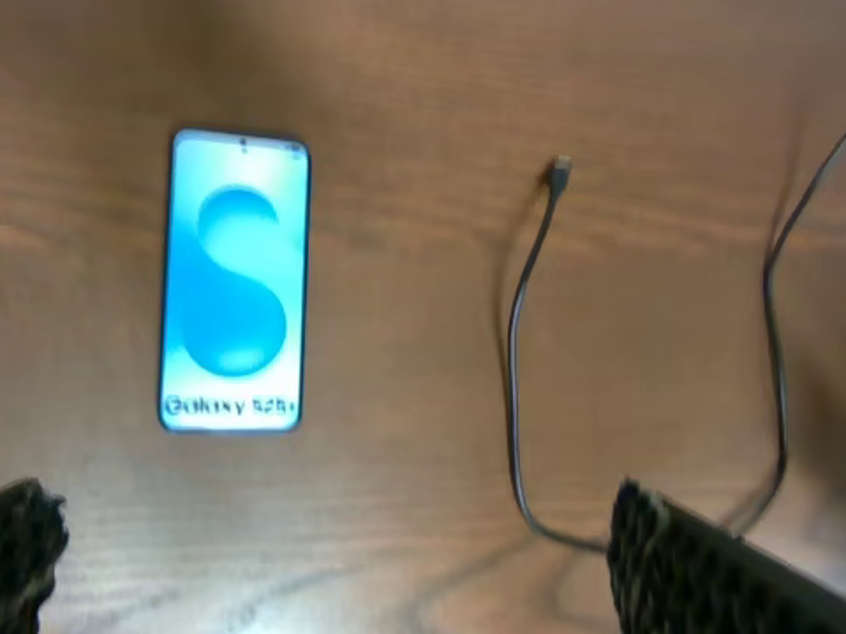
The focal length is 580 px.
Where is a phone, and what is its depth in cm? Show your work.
Position in the image: (237, 249)
Edges: (228, 431), (241, 133)
Apparent span = sqrt((241 - 228)**2 + (431 - 133)**2) = 298 px
Actual span ~ 15.9 cm
Depth = focal length * actual span / apparent span = 580 * 15.9 / 298 = 30.9 cm
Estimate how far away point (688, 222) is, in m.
0.406
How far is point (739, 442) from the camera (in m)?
0.411
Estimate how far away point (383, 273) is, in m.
0.338
